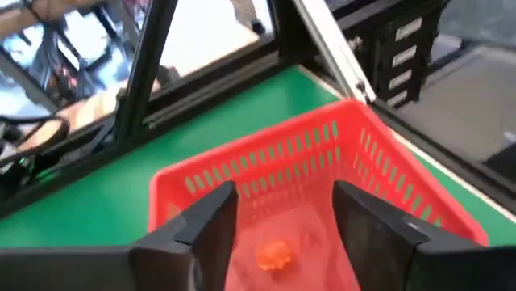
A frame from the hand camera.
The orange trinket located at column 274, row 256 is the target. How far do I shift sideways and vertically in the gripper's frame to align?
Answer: left: 0.2 cm, down: 6.4 cm
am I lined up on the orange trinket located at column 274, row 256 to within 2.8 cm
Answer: no
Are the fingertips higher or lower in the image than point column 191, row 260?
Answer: higher
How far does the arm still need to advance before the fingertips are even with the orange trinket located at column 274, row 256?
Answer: 3.3 cm
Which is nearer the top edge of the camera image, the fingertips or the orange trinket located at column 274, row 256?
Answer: the fingertips
